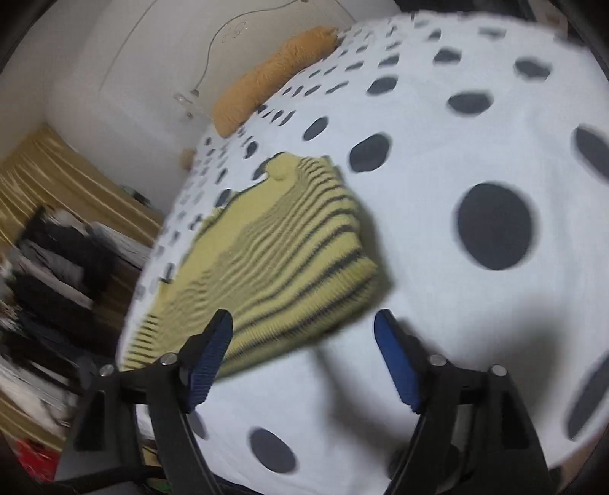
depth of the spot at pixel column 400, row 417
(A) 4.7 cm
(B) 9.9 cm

(B) 9.9 cm

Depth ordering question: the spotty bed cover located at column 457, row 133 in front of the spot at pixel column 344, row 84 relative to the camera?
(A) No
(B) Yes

(B) Yes

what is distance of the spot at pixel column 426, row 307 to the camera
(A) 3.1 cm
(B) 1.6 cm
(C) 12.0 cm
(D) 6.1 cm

(C) 12.0 cm

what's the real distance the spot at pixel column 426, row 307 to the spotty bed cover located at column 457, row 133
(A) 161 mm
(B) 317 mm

(A) 161 mm

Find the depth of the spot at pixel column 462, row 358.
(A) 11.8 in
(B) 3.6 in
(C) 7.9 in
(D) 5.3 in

(B) 3.6 in

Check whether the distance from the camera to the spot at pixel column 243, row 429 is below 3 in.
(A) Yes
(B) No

(B) No

